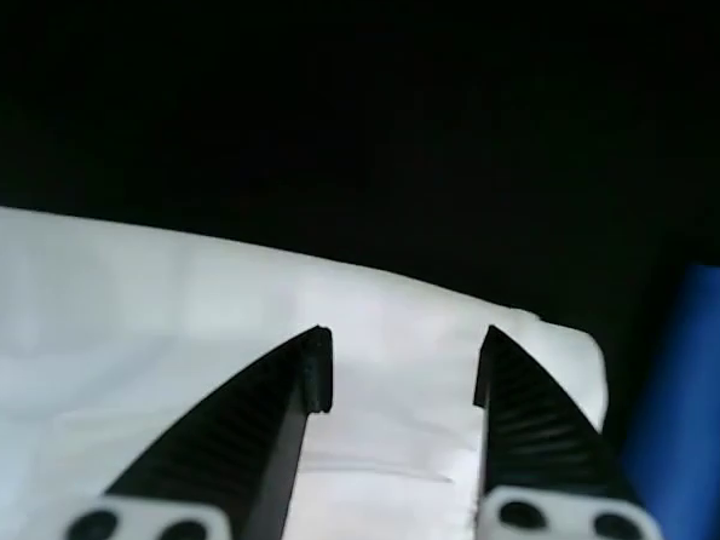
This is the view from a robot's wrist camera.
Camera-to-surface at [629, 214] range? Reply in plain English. I'd estimate 187 mm.
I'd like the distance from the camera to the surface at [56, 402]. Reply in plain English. I'd say 179 mm.
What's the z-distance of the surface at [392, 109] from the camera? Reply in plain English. About 180 mm.
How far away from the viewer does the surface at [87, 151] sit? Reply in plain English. It's roughly 175 mm from the lens.
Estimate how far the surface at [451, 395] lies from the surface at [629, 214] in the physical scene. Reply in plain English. I'd say 85 mm.
